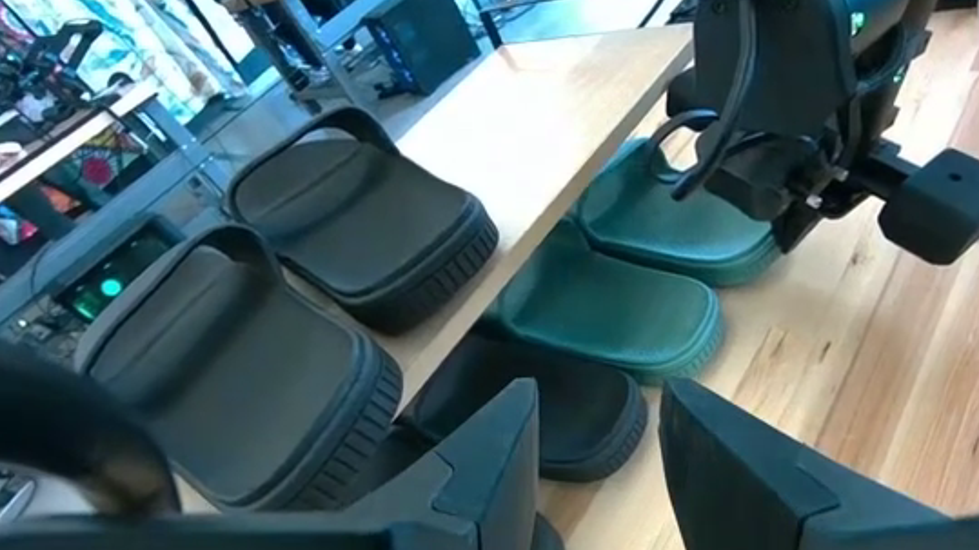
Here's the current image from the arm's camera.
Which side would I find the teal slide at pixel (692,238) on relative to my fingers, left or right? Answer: Right.
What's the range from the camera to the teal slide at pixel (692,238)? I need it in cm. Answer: 43.0 centimetres.
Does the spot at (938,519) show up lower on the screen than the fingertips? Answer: Yes.
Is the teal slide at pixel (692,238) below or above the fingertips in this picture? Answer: Above.
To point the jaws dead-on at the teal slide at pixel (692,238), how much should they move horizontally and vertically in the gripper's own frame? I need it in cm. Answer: Right: 9.4 centimetres / down: 4.8 centimetres.
